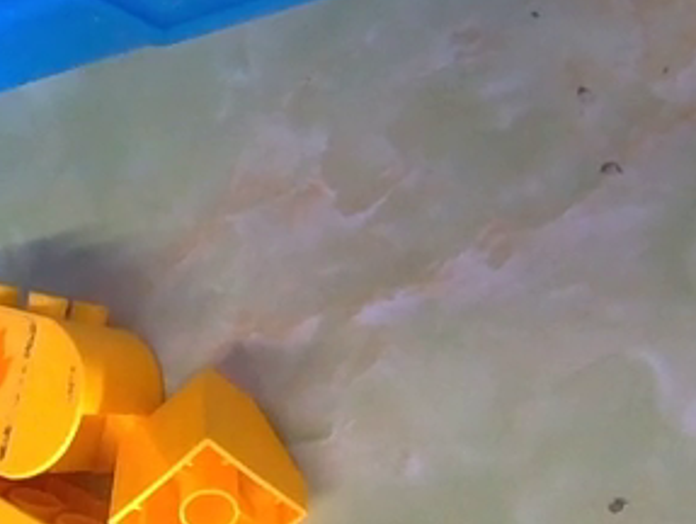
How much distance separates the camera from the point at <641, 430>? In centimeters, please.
19.5 centimeters.
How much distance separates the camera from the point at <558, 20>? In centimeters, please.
21.6 centimeters.
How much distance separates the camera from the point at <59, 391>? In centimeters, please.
22.0 centimeters.
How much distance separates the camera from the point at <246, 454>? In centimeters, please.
21.0 centimeters.
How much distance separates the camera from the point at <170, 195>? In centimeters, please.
25.4 centimeters.
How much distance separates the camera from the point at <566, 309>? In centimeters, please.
20.6 centimeters.
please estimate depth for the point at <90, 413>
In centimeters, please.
22.0 centimeters.
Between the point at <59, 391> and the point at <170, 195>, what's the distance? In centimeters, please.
6.2 centimeters.
